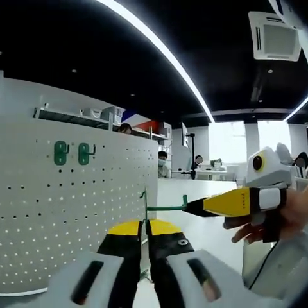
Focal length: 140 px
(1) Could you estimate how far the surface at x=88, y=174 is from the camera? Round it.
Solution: Its depth is about 10 inches.
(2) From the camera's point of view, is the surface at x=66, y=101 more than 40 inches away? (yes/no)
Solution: Yes.
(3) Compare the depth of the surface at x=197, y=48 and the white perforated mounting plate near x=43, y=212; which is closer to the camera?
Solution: Closer: the white perforated mounting plate near x=43, y=212
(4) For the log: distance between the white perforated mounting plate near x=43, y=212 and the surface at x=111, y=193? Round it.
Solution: Close to 7 inches.
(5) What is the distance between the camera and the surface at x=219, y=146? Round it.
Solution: It's 204 inches away.
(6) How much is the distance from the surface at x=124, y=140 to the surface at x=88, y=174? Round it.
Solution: 5 inches
